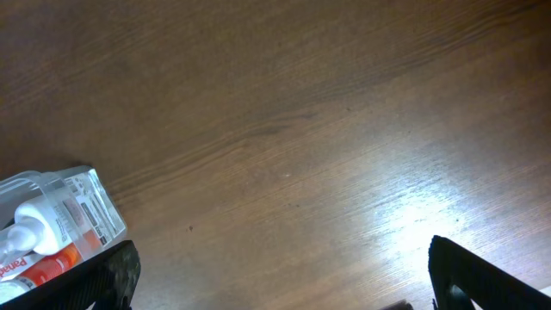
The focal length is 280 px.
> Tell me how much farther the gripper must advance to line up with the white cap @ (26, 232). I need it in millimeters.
142 mm.
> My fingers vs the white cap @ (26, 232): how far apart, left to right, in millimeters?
244 mm left.
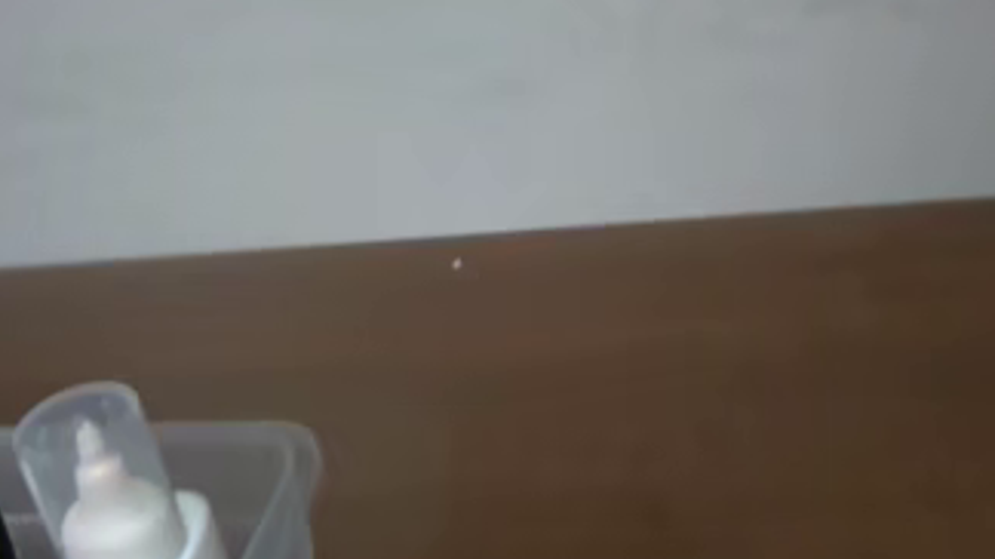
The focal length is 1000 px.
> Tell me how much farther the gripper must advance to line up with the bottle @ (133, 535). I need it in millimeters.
119 mm.
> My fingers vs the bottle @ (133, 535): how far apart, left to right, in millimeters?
93 mm left.
